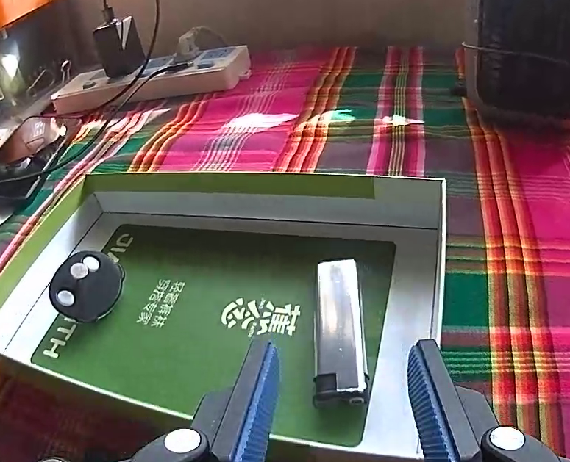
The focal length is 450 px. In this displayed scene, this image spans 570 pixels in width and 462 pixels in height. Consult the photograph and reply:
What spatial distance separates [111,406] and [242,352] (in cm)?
6.7

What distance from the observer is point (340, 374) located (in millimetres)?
177

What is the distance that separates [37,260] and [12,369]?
8.2 centimetres

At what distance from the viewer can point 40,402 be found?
0.664 ft

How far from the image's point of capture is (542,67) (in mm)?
278

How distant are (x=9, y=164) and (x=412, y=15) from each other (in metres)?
0.472

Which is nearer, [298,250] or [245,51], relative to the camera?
[298,250]

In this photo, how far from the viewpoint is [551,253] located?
8.54 inches

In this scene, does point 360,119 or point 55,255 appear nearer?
point 55,255

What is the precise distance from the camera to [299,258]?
0.809 feet

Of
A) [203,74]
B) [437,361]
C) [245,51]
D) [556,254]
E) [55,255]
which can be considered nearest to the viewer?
[437,361]

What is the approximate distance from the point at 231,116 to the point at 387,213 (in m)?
0.217

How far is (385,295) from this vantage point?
21.6 centimetres

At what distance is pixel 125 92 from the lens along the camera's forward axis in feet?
1.580

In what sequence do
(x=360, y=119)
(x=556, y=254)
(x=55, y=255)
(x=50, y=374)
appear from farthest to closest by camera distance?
(x=360, y=119)
(x=55, y=255)
(x=556, y=254)
(x=50, y=374)

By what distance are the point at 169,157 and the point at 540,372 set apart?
0.307 metres

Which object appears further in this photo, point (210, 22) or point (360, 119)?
point (210, 22)

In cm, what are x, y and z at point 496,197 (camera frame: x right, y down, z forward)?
(13.2, -2.2, 26.1)

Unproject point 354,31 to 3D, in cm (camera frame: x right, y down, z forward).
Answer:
(8.0, -24.9, 51.8)

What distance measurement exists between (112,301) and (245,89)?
28.5 cm

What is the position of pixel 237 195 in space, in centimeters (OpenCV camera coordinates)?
(-2.8, -2.1, 26.7)

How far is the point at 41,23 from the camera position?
1.905 ft

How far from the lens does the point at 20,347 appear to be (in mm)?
230
